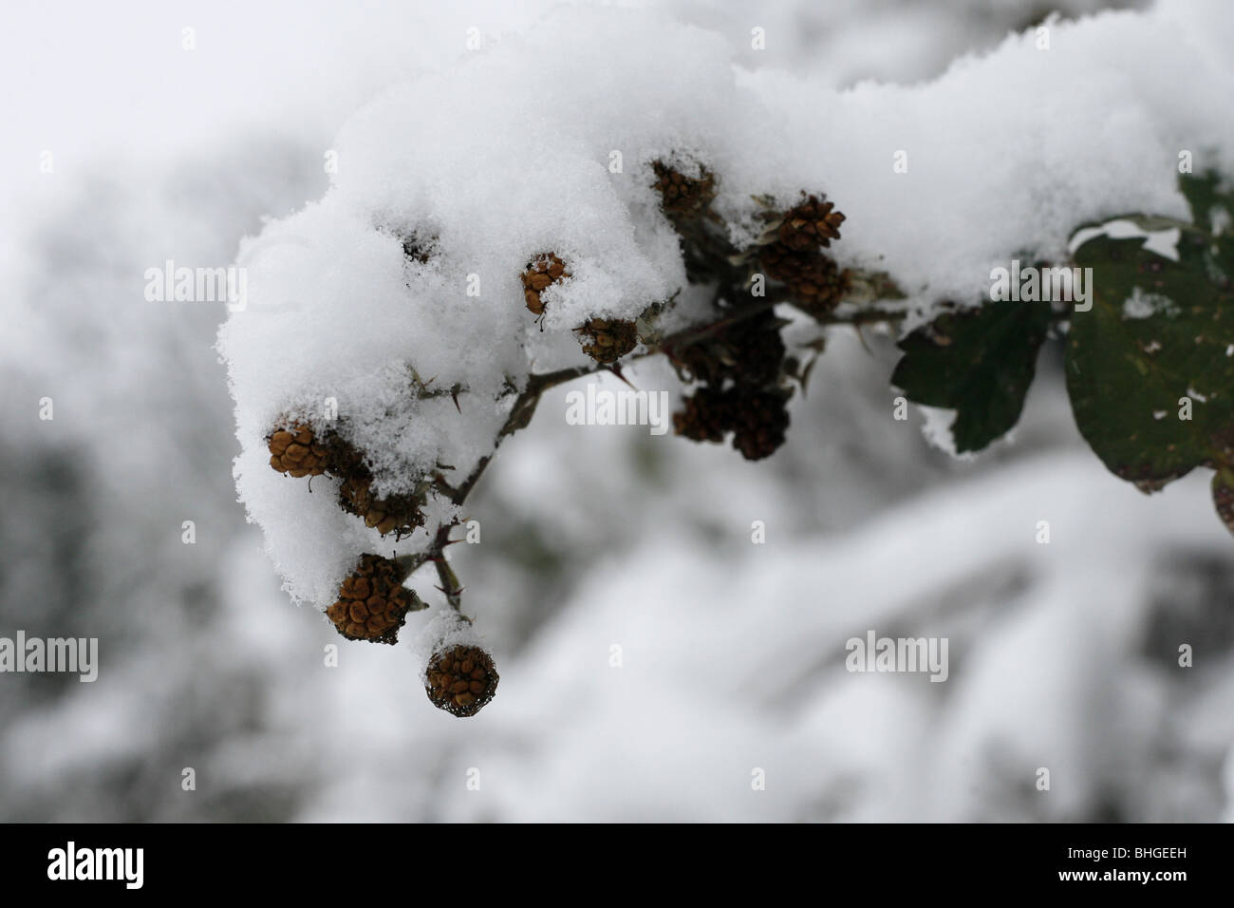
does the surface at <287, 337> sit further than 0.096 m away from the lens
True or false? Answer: True.
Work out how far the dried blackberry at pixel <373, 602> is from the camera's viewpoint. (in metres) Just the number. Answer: 0.136
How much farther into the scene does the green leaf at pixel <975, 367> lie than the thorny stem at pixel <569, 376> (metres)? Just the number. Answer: 0.027
